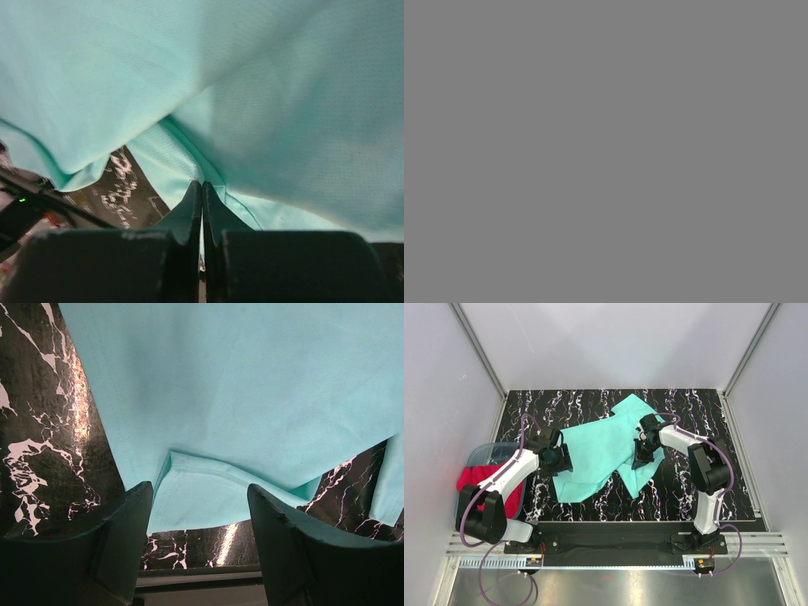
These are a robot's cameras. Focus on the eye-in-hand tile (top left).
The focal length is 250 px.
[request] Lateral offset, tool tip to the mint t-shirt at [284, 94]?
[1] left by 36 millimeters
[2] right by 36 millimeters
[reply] 2
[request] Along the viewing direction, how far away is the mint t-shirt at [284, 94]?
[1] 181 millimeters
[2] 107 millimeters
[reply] 2
